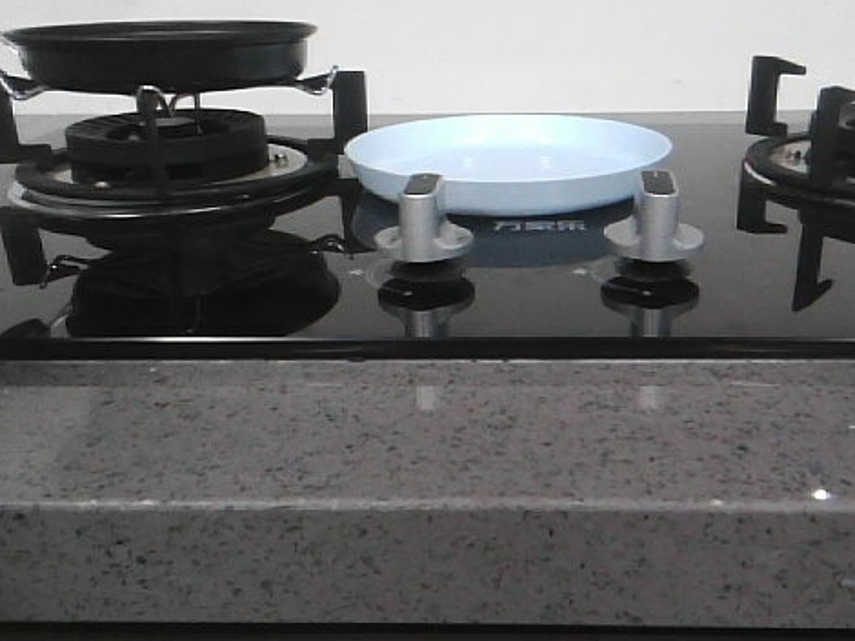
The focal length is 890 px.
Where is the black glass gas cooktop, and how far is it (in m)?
(350, 268), 0.843 m
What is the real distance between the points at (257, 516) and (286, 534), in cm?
0.9
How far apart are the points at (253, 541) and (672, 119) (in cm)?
63.5
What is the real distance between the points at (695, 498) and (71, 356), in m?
0.223
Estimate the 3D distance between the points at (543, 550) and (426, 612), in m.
0.038
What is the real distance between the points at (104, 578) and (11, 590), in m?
0.027
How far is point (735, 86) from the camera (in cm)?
77.2
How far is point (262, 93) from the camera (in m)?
0.789
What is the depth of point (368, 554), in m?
0.241
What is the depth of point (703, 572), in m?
0.241
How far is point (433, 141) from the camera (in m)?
0.580
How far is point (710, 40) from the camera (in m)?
0.761
